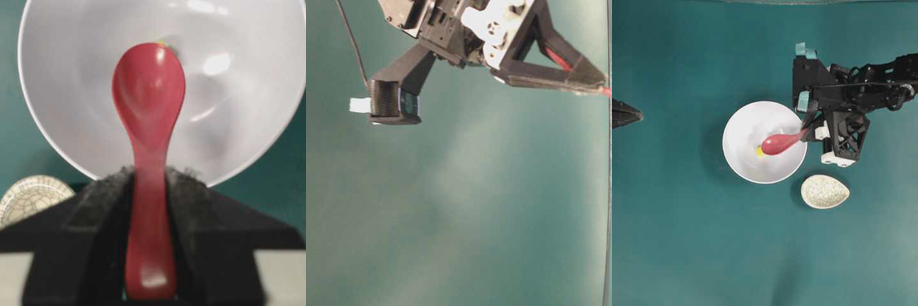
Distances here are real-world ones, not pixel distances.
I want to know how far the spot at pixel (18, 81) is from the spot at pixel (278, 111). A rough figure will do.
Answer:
Roughly 18 cm.
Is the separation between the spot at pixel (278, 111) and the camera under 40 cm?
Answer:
yes
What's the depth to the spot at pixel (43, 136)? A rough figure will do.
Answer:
Maybe 29 cm.
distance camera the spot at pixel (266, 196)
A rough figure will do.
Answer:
26 cm, roughly.
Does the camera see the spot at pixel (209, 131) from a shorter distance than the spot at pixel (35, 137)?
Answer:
yes
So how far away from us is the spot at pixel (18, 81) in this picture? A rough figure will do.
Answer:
The camera is 29 cm from the spot at pixel (18, 81).
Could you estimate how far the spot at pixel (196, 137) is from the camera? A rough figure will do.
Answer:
The camera is 24 cm from the spot at pixel (196, 137).
